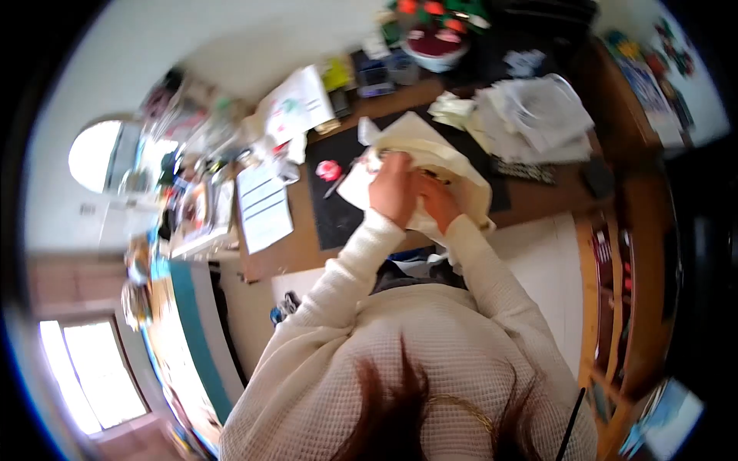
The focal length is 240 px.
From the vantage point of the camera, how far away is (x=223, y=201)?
0.708m

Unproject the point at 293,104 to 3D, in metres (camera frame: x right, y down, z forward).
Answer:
(-0.269, -0.375, 0.567)

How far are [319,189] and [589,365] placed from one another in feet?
5.510

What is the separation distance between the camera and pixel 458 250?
0.409 m

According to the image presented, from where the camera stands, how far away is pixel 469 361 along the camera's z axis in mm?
207

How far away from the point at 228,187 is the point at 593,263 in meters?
1.705

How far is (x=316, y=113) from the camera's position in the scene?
56.5 centimetres

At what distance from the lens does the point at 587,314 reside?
3.101 feet

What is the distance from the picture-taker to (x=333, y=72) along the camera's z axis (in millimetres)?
557

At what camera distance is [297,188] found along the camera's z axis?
64.3 cm

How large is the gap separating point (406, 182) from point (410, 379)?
0.786 ft

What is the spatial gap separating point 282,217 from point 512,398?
0.687 meters

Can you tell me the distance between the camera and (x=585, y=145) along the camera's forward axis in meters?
0.418

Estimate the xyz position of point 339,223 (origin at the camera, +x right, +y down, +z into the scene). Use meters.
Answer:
(-0.118, -0.029, 0.592)

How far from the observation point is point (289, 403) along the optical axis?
0.169 meters

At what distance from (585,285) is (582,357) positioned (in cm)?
45.6

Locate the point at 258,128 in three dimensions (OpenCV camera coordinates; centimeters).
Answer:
(-41.1, -34.1, 61.9)

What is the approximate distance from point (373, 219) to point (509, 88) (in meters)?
0.482
